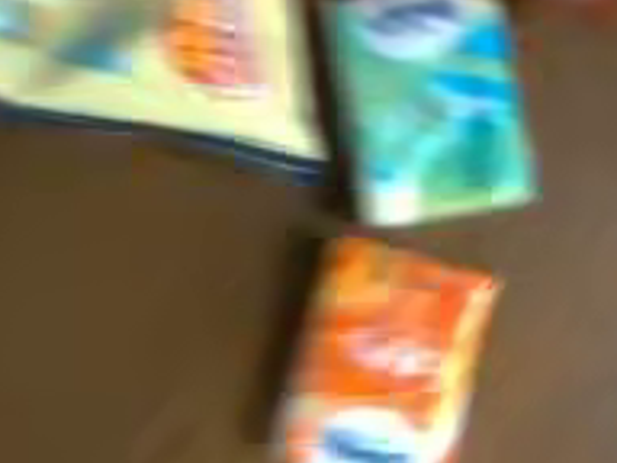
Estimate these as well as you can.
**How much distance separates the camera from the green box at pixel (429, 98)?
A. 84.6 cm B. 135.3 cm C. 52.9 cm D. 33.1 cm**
D.

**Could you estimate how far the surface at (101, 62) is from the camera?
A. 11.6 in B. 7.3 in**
A.

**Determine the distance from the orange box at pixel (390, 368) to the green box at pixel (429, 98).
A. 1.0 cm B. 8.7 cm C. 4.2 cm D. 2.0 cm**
B.

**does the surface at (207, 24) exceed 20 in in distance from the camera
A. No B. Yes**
A.

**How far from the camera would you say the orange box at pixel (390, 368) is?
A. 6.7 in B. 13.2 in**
B.

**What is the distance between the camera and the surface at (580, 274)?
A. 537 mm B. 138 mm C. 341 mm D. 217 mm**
C.

